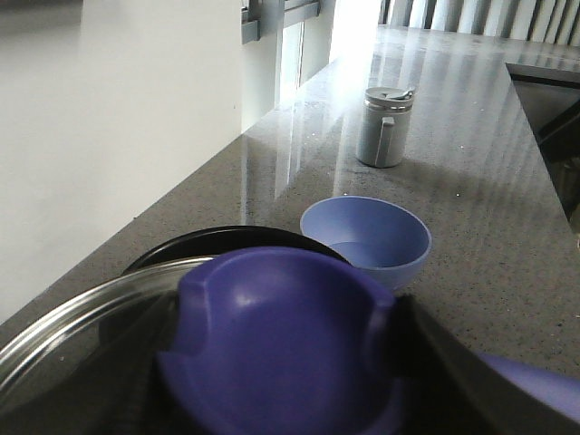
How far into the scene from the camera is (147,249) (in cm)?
54.7

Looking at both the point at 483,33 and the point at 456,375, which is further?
the point at 483,33

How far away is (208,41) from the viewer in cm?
68.4

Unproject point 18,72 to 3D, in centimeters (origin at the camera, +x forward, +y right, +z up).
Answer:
(39.1, -23.6, 11.0)

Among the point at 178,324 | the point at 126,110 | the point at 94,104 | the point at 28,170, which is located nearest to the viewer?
the point at 178,324

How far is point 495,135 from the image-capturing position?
0.986 meters

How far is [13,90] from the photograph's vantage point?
389 mm

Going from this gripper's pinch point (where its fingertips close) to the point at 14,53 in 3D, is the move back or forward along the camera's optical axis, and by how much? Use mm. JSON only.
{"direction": "forward", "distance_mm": 267}

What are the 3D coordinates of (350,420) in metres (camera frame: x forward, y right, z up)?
(0.099, 0.013, -0.049)

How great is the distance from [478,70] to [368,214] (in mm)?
1207

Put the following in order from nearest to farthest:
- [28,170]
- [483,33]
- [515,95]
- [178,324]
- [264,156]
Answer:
[178,324] < [28,170] < [264,156] < [515,95] < [483,33]

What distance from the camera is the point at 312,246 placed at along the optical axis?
35.4 cm

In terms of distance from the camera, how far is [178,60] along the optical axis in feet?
2.020

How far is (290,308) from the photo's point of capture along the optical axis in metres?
0.123

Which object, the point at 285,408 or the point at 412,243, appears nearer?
the point at 285,408

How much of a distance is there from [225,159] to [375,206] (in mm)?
326

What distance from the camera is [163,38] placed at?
0.574 m

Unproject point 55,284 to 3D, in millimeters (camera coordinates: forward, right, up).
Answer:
(485, -253, -91)

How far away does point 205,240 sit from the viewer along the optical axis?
0.353 m

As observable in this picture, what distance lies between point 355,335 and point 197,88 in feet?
2.035

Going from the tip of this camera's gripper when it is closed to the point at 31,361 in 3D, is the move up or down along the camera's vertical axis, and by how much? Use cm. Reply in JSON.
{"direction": "down", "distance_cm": 4.0}

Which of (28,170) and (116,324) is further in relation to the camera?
(28,170)

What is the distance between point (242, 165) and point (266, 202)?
13.1 cm

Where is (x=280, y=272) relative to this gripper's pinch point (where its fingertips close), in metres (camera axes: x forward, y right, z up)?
(0.012, -0.003, 0.012)

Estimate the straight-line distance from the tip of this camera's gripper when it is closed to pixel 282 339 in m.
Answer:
0.004

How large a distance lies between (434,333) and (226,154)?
0.728 meters

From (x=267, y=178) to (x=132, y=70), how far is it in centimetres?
28.0
